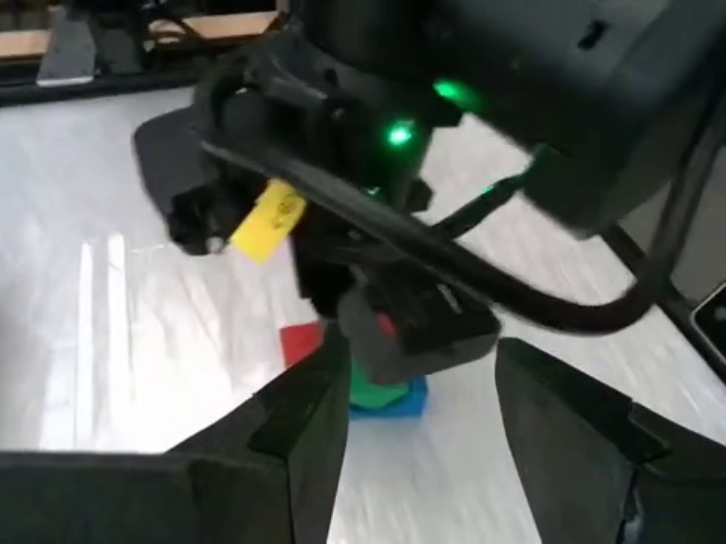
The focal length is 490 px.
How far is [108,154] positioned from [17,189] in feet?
0.253

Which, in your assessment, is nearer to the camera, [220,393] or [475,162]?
[220,393]

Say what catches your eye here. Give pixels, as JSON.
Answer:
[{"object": "blocks", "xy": [387, 396]}]

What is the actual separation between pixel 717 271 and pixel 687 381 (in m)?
1.411

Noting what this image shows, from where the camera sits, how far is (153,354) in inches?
12.20

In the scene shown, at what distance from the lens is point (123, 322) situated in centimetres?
32.4

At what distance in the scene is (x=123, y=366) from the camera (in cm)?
30.3

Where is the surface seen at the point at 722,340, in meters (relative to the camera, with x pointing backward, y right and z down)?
(-0.307, 0.228, 0.044)

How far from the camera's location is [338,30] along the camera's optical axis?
0.155m

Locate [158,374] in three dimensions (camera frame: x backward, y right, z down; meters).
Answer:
(-0.300, -0.126, 0.063)

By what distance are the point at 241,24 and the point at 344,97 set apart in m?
0.525

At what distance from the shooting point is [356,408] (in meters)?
0.279

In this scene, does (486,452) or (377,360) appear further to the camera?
(486,452)

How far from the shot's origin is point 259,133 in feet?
0.541

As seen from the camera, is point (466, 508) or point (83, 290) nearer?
point (466, 508)

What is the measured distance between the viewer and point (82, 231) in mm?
377

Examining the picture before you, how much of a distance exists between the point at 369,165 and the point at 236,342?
0.606 ft

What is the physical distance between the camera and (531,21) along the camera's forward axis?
4.31 inches
